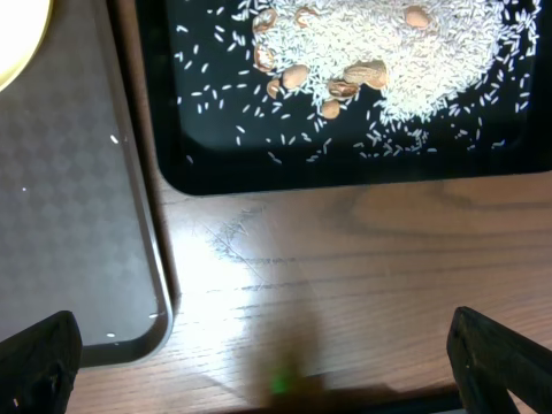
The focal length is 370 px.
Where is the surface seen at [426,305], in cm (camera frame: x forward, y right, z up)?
(32.3, 12.7, -8.3)

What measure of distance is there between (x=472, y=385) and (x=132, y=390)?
0.322 meters

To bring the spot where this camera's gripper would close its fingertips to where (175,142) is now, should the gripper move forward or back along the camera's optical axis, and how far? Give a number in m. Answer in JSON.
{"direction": "forward", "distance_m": 0.164}

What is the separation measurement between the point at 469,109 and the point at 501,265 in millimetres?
134

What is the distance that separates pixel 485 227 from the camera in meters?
0.305

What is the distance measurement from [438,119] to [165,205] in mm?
211

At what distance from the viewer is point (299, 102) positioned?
0.262 meters

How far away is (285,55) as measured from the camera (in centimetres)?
25.2

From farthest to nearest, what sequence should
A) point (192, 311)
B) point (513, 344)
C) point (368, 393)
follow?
point (368, 393) → point (192, 311) → point (513, 344)

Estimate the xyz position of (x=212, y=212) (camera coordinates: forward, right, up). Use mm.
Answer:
(285, -49, -4)

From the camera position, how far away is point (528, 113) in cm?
27.7

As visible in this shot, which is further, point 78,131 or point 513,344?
point 78,131

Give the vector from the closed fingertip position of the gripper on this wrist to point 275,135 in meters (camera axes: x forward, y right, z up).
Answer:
(0.174, 0.004, 0.086)

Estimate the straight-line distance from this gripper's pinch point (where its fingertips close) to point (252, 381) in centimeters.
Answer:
27.0

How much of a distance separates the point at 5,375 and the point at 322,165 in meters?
0.234

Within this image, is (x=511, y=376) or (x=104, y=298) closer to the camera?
(x=511, y=376)

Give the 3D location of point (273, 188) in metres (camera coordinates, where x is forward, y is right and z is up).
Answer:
(0.250, -0.002, 0.013)

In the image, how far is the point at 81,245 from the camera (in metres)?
0.282

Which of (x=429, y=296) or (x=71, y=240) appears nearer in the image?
(x=71, y=240)

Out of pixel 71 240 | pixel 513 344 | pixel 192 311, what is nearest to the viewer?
pixel 513 344

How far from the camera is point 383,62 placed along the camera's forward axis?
0.844 ft

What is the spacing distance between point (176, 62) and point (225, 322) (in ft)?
0.683

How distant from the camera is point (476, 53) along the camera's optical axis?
0.857 feet

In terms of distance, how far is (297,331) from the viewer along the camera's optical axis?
0.322m

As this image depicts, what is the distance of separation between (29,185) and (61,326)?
229mm

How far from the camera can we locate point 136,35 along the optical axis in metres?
0.245

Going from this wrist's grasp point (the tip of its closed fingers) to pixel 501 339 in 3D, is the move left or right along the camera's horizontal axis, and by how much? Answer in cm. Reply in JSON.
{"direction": "right", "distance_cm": 5.1}
